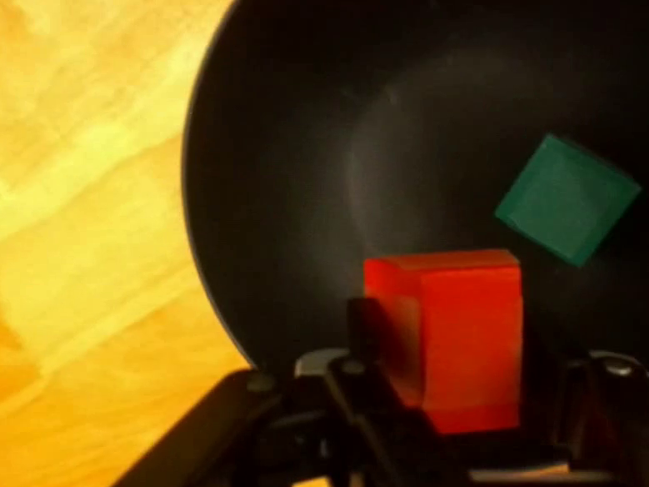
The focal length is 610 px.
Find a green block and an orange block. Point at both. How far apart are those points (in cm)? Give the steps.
Green block: pixel (568, 199), depth: about 19.6 cm
Orange block: pixel (471, 342), depth: about 13.9 cm
Offset in the image plane: about 6.0 cm
Depth offset = 19.6 - 13.9 = 5.7 cm
Total distance = sqrt(offset in the image plane^2 + depth offset^2) = sqrt(6.0^2 + 5.7^2) = 8.3 cm
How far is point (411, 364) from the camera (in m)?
0.144
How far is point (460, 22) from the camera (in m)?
0.209
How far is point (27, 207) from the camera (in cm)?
30.1
